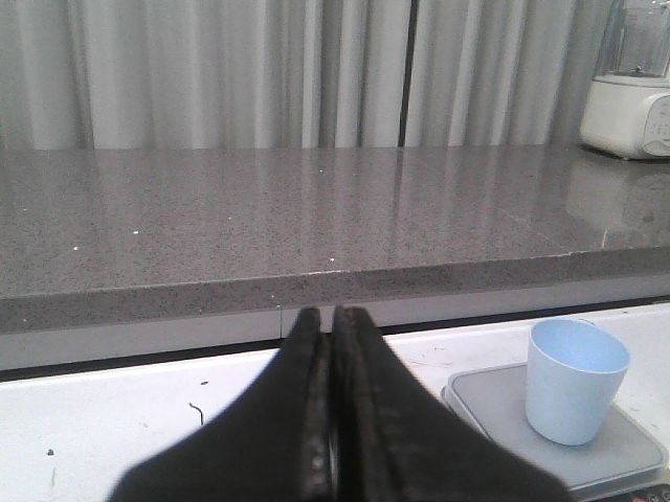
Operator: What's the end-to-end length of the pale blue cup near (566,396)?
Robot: 103 millimetres.
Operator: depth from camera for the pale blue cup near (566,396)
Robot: Somewhere near 403 millimetres.
